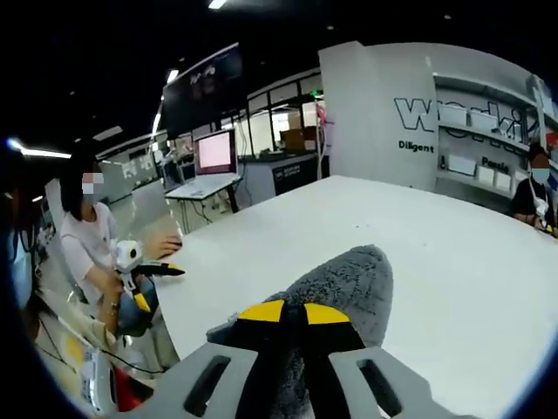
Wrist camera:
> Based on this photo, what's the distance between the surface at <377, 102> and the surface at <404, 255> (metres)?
Approximately 2.54 metres
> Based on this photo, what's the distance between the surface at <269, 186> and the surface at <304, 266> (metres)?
Approximately 2.13 metres
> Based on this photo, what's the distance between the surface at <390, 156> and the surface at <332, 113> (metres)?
Approximately 1.08 metres
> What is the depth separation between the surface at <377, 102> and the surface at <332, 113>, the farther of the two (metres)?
Approximately 0.43 metres
